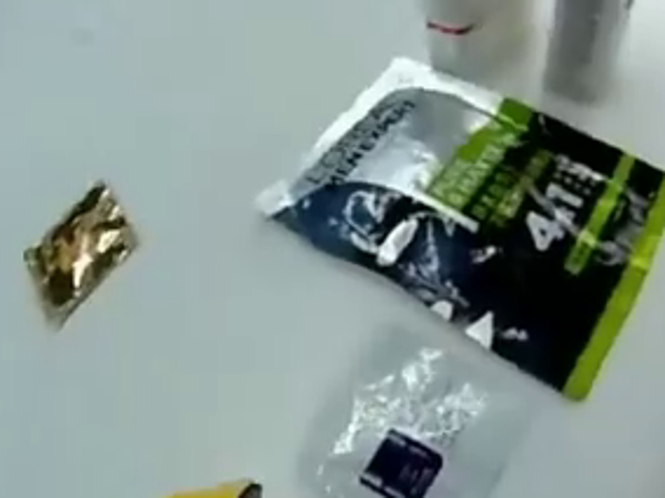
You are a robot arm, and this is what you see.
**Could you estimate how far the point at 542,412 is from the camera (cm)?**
15.3 centimeters

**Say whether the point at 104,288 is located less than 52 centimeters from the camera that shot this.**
yes

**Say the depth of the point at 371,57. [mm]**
268 millimeters

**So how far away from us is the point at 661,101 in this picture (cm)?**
21.6 centimeters

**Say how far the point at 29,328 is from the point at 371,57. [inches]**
9.3 inches

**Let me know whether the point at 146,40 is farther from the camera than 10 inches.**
yes

